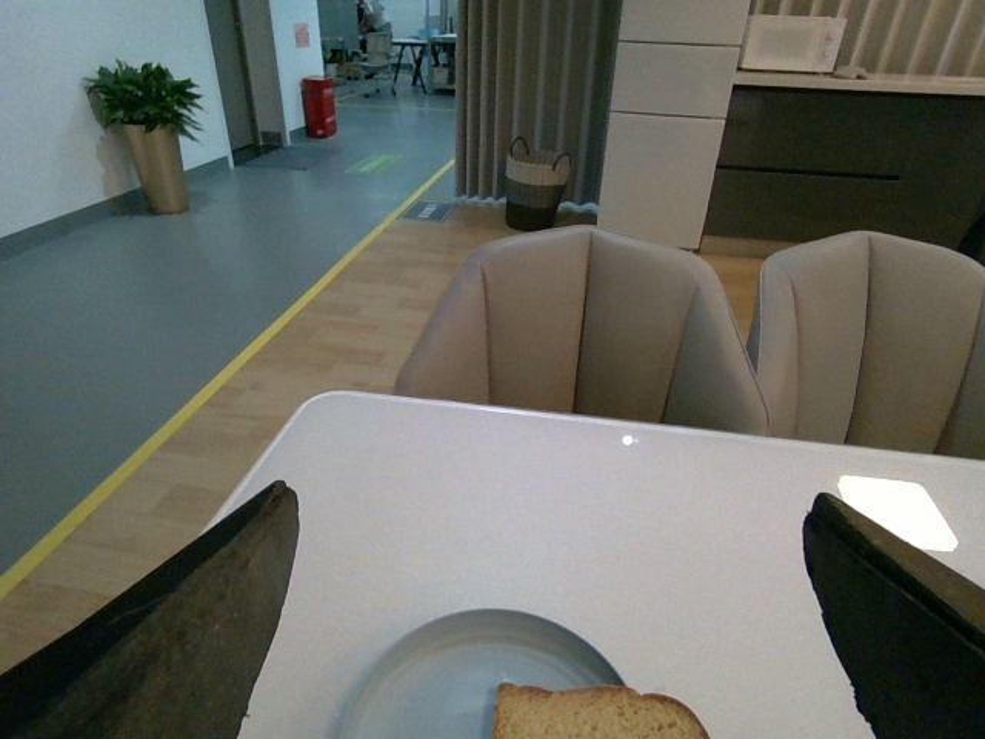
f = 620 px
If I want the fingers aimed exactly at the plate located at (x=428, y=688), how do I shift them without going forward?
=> left 2.2 inches, down 13.8 inches
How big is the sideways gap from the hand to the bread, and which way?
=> right 2.8 inches
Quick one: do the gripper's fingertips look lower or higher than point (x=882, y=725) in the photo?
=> higher
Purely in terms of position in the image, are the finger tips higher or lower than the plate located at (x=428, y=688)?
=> higher
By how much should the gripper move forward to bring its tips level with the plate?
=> 7.7 inches
